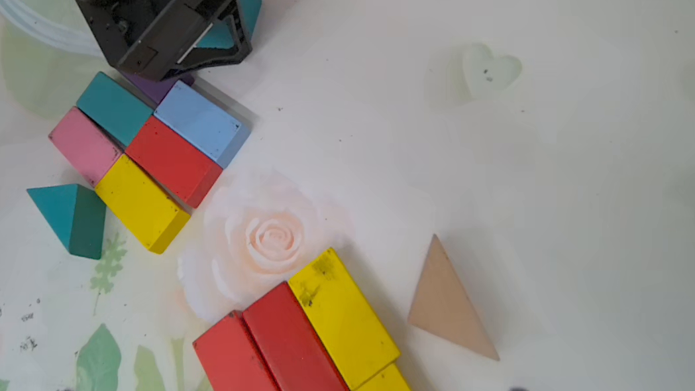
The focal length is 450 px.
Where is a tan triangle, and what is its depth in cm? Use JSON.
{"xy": [441, 313], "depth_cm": 20.3}
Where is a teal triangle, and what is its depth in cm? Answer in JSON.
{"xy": [57, 199], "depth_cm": 27.5}
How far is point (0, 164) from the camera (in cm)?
33.4
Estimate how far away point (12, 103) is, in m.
0.349
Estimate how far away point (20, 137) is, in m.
0.337
